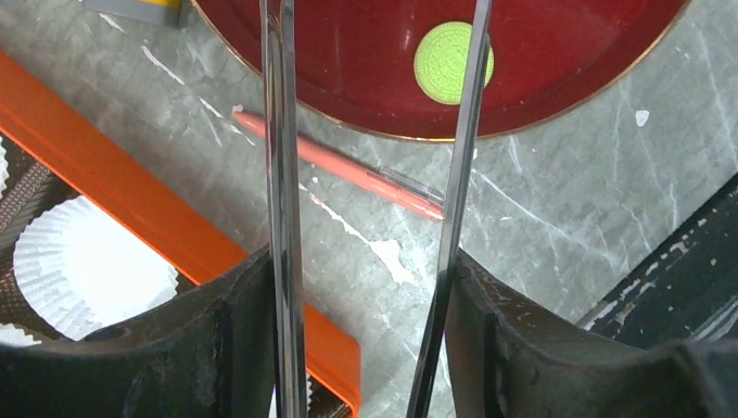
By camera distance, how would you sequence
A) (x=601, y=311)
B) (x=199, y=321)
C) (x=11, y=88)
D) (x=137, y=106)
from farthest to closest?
(x=601, y=311) > (x=137, y=106) > (x=11, y=88) > (x=199, y=321)

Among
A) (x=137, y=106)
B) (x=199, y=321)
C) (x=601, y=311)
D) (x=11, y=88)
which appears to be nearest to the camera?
(x=199, y=321)

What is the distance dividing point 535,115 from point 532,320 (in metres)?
0.20

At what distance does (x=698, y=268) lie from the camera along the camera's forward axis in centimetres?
30.3

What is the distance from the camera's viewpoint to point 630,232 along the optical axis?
297mm

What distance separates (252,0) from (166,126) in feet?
0.29

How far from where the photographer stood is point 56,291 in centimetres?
29.0

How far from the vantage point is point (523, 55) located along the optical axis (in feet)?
0.87

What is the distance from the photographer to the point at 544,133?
280mm

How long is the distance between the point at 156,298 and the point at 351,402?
137 mm

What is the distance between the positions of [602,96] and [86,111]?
0.31 m

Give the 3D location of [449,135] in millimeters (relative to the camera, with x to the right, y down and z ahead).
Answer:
(45, -41, 256)

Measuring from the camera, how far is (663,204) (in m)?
0.29

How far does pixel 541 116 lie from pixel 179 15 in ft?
0.69

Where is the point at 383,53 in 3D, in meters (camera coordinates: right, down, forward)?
(0.009, -0.089, 0.265)

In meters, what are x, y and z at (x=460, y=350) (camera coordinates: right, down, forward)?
(0.021, 0.032, 0.108)

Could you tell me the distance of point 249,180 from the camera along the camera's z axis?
0.29 m

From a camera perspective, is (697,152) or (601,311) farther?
(601,311)

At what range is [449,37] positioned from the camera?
0.834ft

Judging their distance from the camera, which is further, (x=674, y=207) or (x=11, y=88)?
(x=674, y=207)

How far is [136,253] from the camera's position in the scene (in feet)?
0.95

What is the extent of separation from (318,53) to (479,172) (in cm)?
11.9

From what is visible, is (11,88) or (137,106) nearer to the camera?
(11,88)
